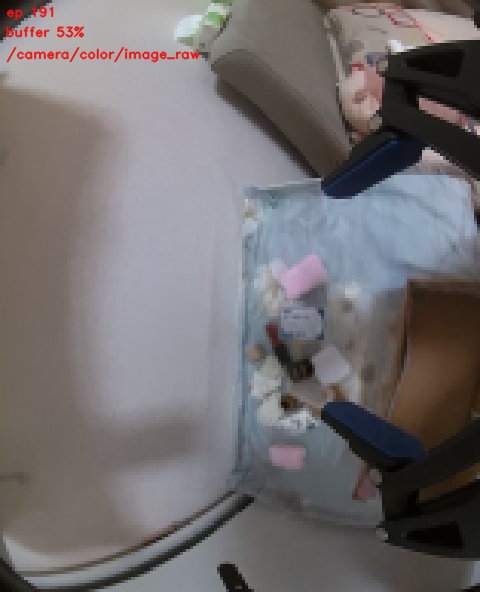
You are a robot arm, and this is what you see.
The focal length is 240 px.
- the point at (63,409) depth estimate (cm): 21.0
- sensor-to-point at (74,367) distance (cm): 23.4
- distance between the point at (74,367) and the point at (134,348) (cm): 9.2
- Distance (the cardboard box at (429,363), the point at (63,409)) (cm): 50.7
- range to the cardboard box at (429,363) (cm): 27.0
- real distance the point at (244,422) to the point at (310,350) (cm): 22.5
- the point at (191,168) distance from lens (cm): 36.0
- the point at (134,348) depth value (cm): 30.5
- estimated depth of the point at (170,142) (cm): 32.1
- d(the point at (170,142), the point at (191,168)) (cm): 6.0
